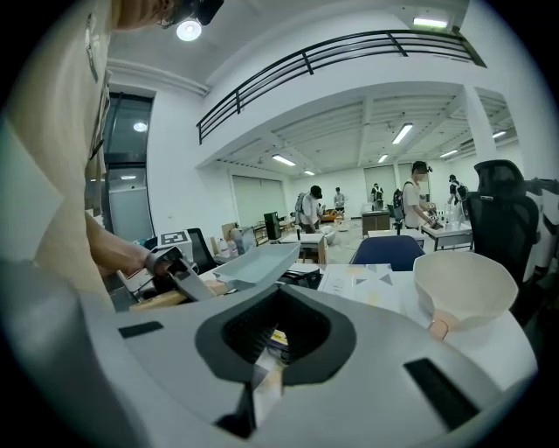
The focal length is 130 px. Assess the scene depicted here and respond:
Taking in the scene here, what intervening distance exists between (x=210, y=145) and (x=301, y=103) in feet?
7.287

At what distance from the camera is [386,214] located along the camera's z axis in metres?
3.485

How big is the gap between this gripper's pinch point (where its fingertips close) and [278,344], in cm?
18.3

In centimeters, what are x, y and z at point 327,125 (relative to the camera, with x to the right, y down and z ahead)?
(104.0, -211.0, 245.6)

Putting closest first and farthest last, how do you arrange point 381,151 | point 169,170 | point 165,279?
point 165,279, point 169,170, point 381,151

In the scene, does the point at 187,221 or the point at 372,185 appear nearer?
the point at 187,221

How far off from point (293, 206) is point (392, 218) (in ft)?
15.797

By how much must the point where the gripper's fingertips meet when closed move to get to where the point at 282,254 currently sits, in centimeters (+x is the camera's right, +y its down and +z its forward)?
(1.5, 5.0, 29.6)

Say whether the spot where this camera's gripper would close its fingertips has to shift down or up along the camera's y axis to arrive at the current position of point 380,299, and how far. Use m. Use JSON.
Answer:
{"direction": "down", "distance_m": 0.180}

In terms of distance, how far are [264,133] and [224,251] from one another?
10.082 feet

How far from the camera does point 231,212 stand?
4.208 m

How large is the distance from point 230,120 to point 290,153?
211.8 cm

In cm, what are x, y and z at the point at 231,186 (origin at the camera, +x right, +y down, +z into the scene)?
(-160.3, -114.2, 417.8)

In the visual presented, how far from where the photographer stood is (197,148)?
2879 mm

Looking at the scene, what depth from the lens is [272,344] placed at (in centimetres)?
19.1

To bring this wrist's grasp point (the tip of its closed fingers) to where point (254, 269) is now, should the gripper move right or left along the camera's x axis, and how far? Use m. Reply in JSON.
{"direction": "left", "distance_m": 0.068}

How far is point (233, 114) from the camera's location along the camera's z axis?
2.283 meters

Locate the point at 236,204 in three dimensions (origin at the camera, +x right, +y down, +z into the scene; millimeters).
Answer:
(-1495, -574, 4364)

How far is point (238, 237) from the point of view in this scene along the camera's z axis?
3.805 meters

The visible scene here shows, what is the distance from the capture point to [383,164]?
194.11 inches

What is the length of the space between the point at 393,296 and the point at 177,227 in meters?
3.756

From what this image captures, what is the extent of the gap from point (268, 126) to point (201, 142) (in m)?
2.317

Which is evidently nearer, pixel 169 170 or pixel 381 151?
pixel 169 170

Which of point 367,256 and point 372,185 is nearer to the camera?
point 367,256

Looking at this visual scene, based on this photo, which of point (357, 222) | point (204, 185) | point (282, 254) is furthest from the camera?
point (357, 222)

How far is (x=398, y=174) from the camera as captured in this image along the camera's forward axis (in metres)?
4.653

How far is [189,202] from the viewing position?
3040 millimetres
